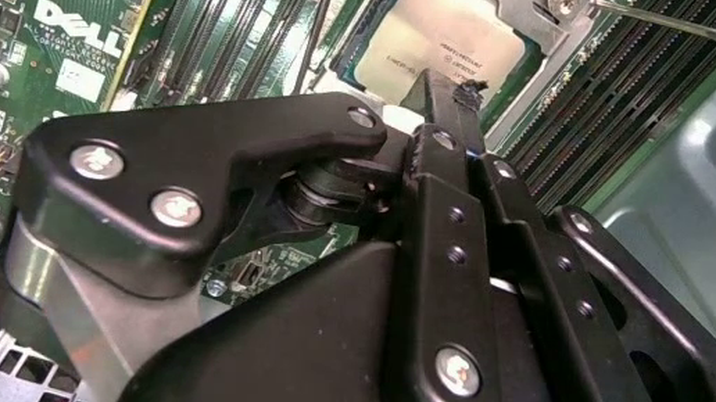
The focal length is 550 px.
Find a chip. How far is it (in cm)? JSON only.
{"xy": [437, 28], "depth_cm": 16.5}
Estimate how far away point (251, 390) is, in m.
0.056
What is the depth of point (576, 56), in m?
0.181
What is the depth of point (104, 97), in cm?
18.2
